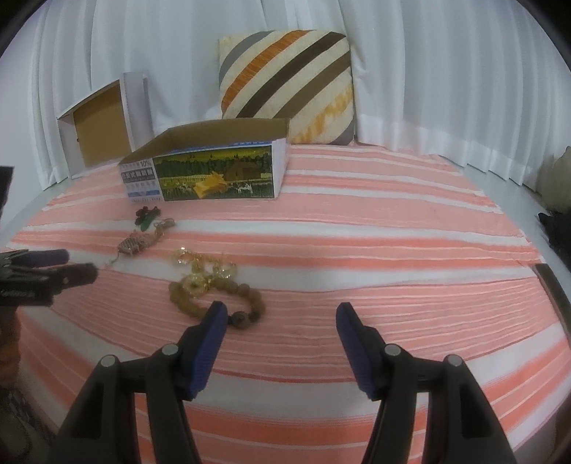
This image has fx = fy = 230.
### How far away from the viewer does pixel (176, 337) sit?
~0.146 m

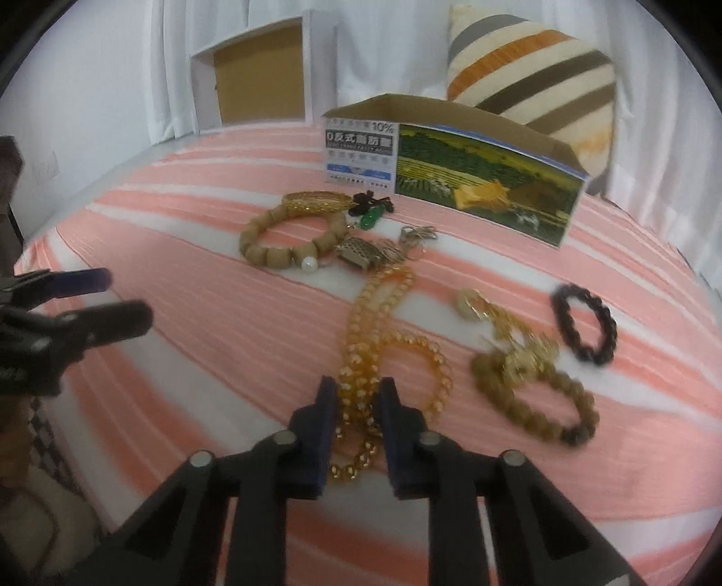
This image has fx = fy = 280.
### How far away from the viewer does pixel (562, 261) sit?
~0.213 m

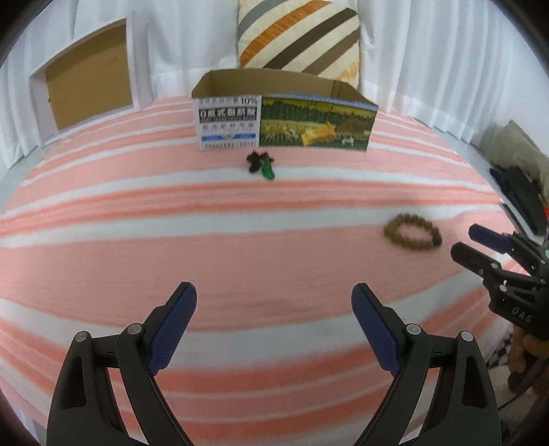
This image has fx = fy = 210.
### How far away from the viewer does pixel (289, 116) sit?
~0.263 m

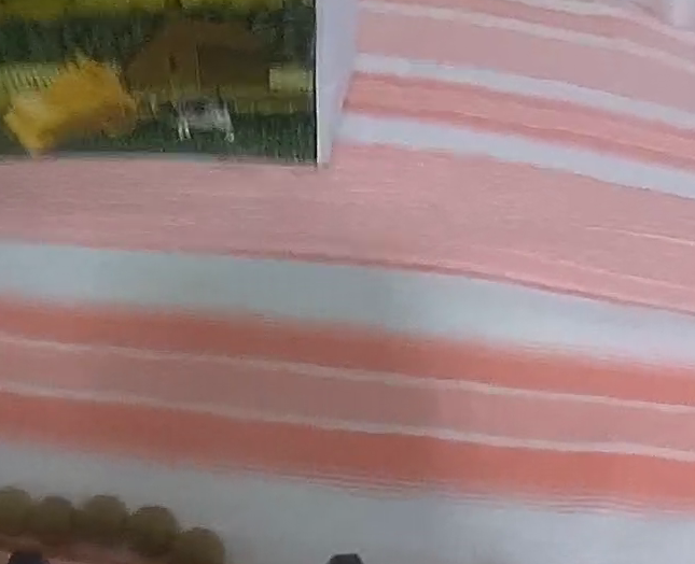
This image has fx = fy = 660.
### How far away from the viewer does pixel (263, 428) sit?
~0.160 m

